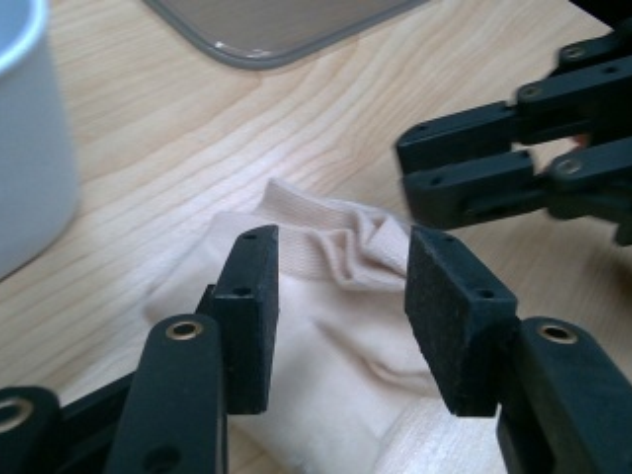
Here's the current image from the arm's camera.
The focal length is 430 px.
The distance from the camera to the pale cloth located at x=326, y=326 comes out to 5.9 inches.
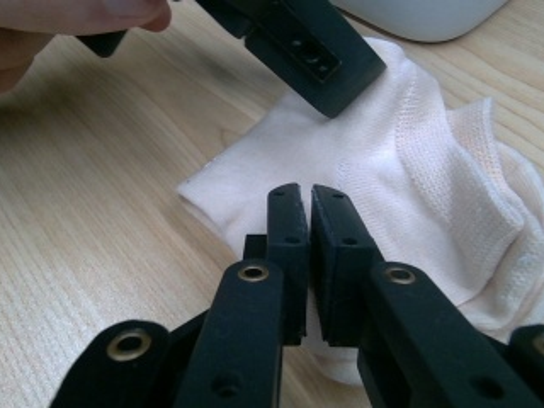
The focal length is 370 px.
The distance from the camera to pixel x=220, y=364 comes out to 1.9 inches.
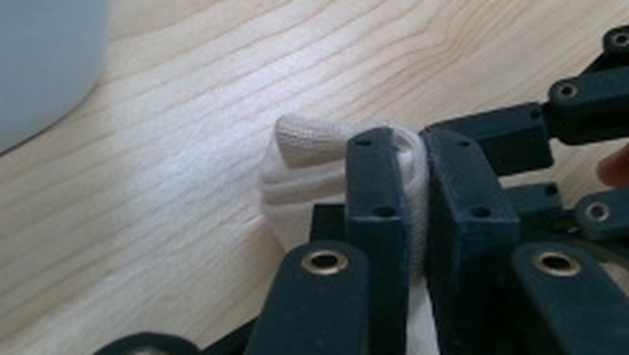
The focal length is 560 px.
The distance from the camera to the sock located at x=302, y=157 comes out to 4.7 inches.
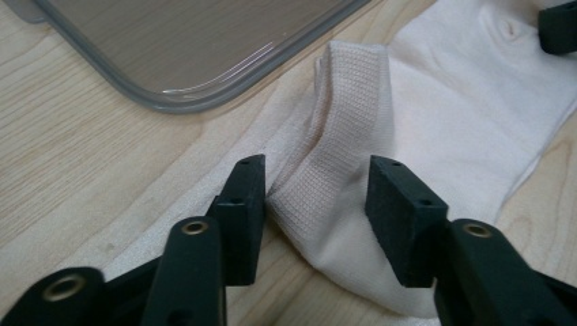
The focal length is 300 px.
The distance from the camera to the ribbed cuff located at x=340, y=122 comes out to 3.9 inches.
